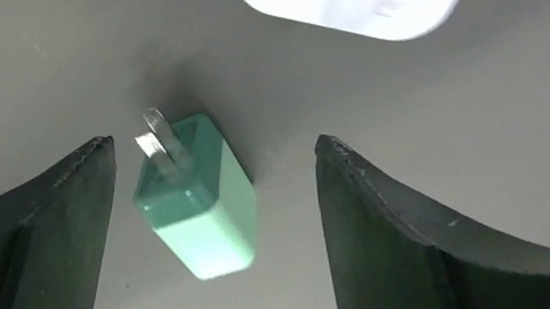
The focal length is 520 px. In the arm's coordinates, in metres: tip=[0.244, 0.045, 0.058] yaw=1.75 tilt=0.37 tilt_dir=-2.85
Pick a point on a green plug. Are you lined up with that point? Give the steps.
Green plug: pixel (196, 197)
Spot straight below the gripper: (220, 72)
Error right in the picture: about -0.006 m
Error up in the picture: about -0.023 m
Picture right, in the arm's axes = (cos(yaw), sin(yaw)) = (cos(1.75), sin(1.75)) = (-0.178, 0.984)
Picture up, in the arm's axes = (-sin(yaw), cos(yaw)) = (-0.984, -0.178)
Move = error right * picture right + error up * picture up = -0.006 * (-0.178, 0.984) + (-0.023) * (-0.984, -0.178) = (0.024, -0.002) m
New position = tip + move = (0.244, 0.045) + (0.024, -0.002) = (0.268, 0.043) m
Distance to move = sqrt(0.024^2 + (-0.002)^2) = 0.024 m
Lined up (within 0.02 m)? 0.024 >= 0.02, so no
